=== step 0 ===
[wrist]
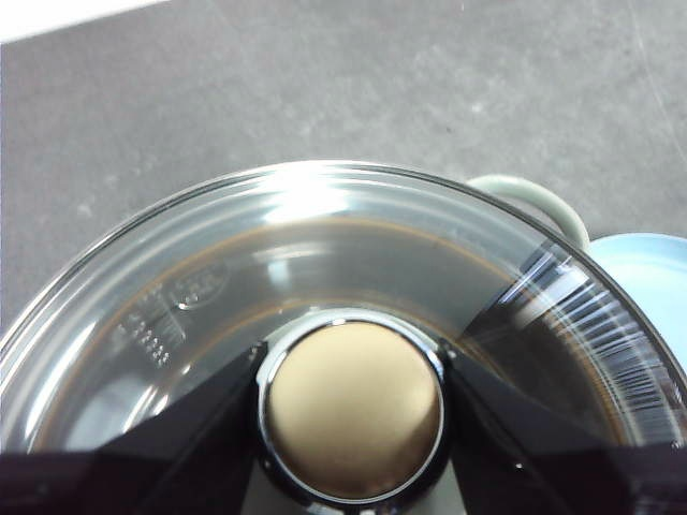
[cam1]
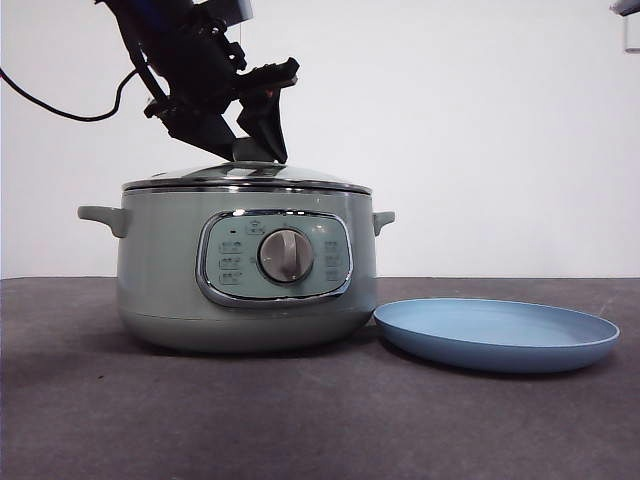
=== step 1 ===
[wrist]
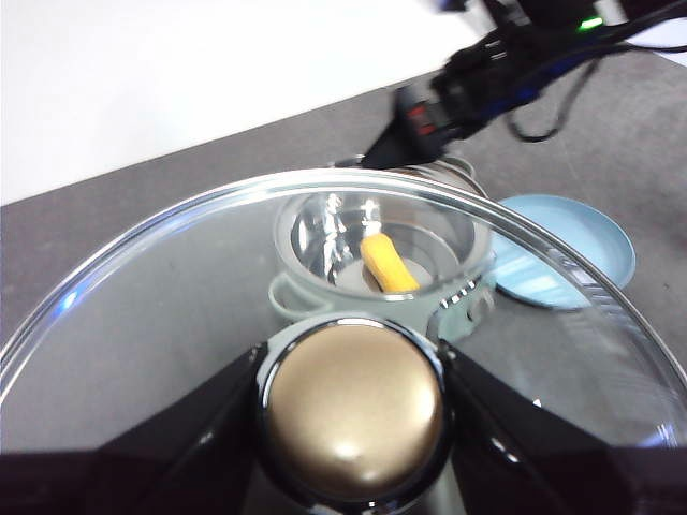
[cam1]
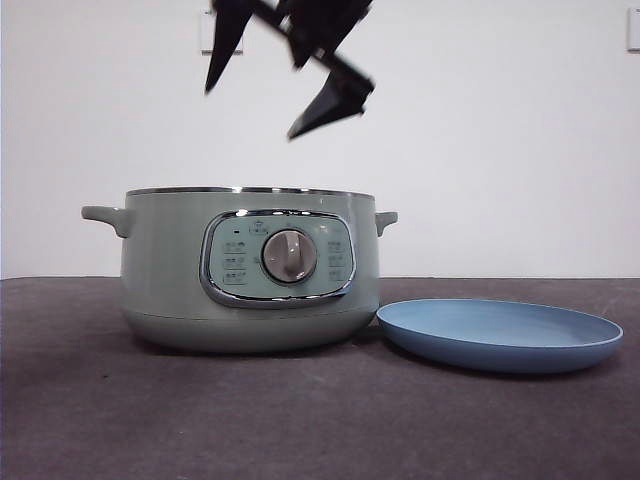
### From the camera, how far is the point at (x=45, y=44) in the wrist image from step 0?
Maybe 459 millimeters.

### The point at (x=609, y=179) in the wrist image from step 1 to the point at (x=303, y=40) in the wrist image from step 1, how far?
About 558 millimeters.

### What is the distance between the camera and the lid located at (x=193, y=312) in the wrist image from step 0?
Approximately 205 millimeters.

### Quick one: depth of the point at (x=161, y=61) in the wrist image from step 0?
That's 451 millimeters.

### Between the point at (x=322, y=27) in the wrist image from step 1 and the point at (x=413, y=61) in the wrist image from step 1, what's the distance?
228 millimeters or so.

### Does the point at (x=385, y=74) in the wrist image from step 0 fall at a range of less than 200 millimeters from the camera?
no

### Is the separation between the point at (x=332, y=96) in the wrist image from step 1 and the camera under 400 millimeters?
no

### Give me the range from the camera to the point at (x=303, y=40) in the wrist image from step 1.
Close to 864 millimeters.

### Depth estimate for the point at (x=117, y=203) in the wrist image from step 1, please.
788 millimeters from the camera.

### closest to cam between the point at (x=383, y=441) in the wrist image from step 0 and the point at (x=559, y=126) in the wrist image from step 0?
The nearer one is the point at (x=383, y=441) in the wrist image from step 0.

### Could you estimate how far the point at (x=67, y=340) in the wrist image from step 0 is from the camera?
Estimated at 176 millimeters.

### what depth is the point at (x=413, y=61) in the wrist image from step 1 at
Its depth is about 1006 millimeters.

